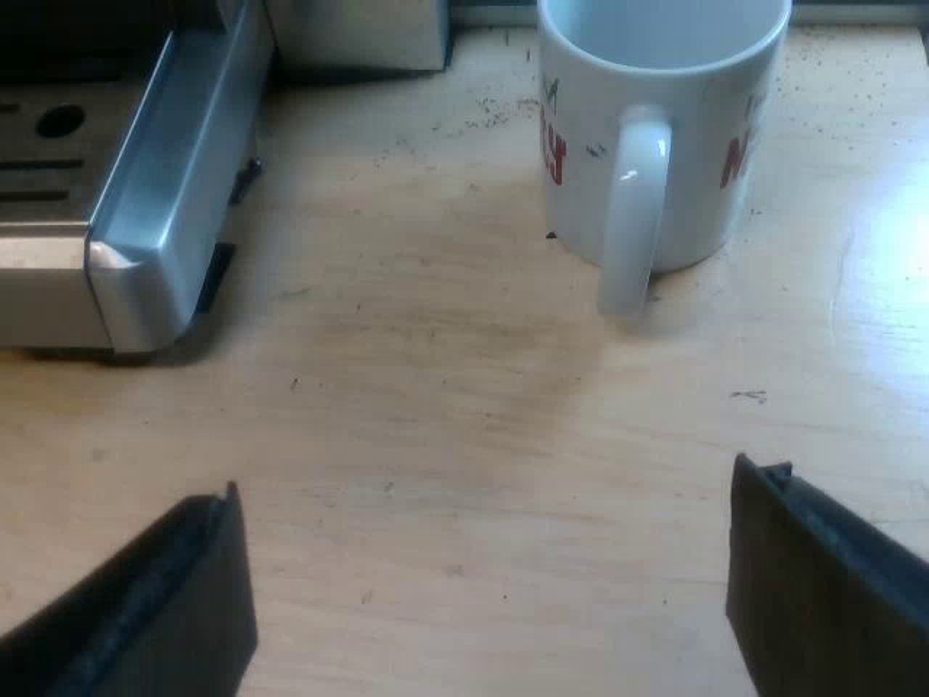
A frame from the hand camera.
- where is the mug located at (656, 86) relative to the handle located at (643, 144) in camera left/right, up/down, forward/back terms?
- Right by 0.4 centimeters, then up by 1.8 centimeters, then forward by 0.3 centimeters.
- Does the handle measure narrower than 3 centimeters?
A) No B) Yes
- B) Yes
